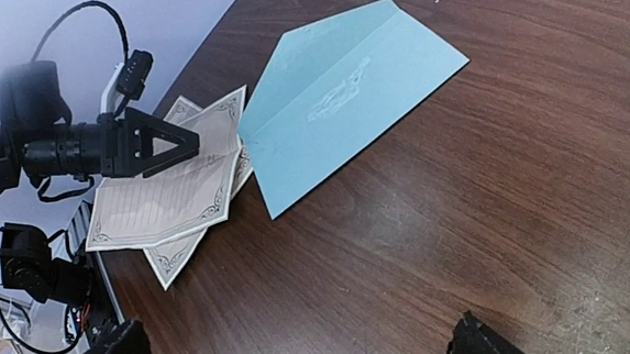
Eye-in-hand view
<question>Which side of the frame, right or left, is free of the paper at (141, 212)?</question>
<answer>Right.</answer>
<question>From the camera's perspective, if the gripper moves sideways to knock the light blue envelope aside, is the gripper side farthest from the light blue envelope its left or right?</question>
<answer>Left.</answer>
